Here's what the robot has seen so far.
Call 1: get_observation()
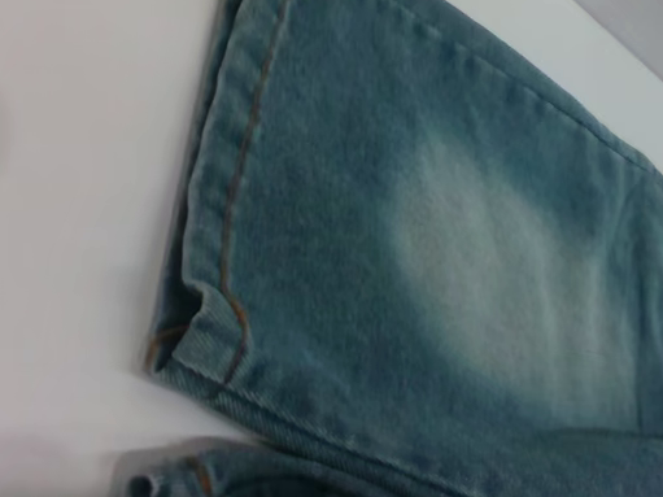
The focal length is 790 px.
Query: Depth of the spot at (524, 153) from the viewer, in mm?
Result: 350 mm
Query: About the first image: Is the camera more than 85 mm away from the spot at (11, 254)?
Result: yes
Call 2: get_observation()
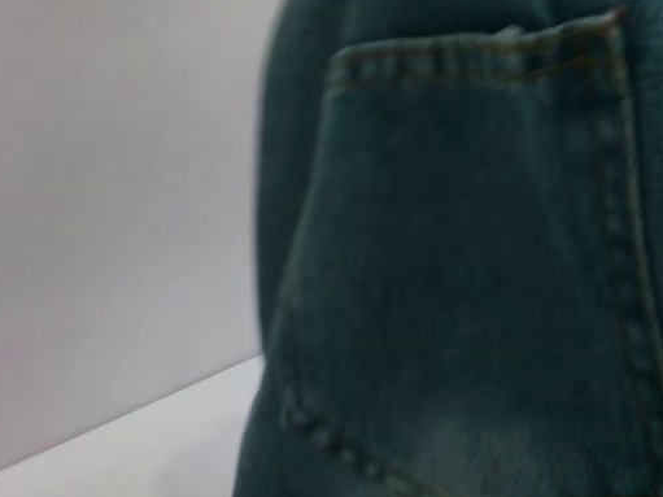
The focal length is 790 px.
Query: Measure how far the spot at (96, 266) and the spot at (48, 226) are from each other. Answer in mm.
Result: 33 mm
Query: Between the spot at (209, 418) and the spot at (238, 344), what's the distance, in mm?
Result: 62 mm
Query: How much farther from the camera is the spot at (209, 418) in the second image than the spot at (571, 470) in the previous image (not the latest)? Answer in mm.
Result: 139 mm
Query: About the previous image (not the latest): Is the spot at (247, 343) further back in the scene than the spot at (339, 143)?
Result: no
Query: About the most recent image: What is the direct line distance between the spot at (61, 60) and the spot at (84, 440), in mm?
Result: 178 mm
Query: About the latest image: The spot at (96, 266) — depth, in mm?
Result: 375 mm
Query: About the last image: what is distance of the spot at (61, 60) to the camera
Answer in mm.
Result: 340 mm
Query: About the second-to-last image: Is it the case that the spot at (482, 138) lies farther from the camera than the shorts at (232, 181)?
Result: yes
